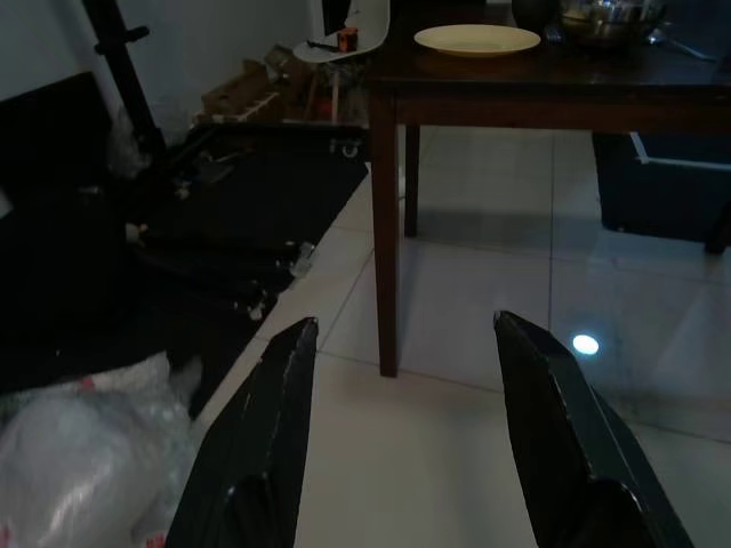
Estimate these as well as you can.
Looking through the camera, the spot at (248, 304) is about 116.7 centimeters away.
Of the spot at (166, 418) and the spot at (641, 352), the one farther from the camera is the spot at (641, 352).
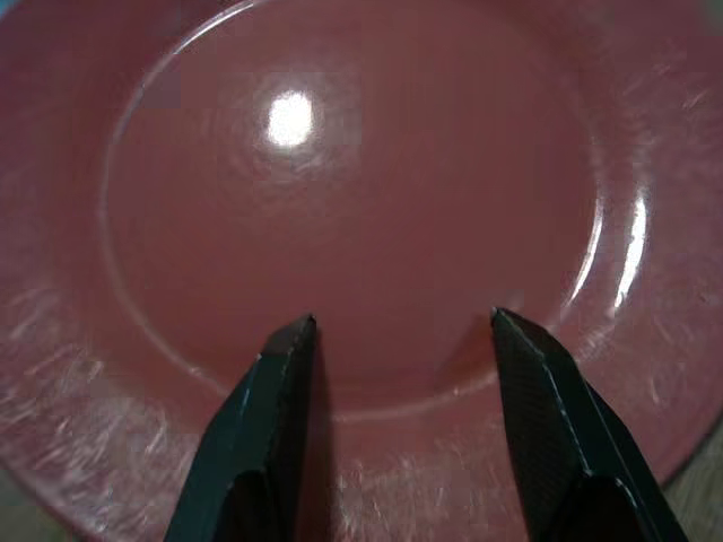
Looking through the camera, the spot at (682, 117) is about 12.2 centimeters away.
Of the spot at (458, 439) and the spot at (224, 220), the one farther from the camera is the spot at (224, 220).
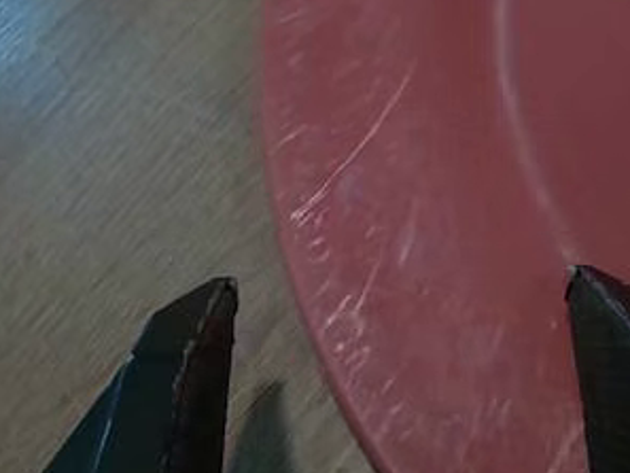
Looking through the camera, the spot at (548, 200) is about 11.6 centimeters away.
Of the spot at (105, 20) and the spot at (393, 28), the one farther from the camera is the spot at (105, 20).
